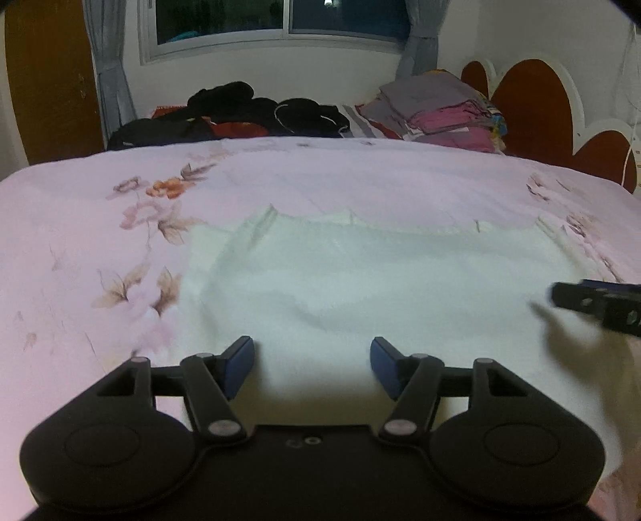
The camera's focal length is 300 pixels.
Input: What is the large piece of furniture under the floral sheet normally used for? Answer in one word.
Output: Sleeping
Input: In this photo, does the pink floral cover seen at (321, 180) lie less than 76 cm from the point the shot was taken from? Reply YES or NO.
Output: YES
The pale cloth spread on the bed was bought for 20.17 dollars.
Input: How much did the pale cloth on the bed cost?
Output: 20.17 dollars
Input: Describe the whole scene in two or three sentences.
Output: A pale cloth lies spread out on a bed covered with a pink floral sheet, with a black gripper in the foreground. Piles of dark and purplish fabric sit at the far side of the bed, near a brown and cream headboard. Behind them are a white wall, a window with grey curtains and a brown door.
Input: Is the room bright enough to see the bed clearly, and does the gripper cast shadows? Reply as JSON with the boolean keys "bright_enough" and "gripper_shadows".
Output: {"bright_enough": true, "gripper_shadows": true}
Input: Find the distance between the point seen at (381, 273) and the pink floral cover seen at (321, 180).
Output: 15.4 cm
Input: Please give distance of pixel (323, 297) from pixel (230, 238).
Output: 10.2 cm
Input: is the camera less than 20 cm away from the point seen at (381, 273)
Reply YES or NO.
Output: NO
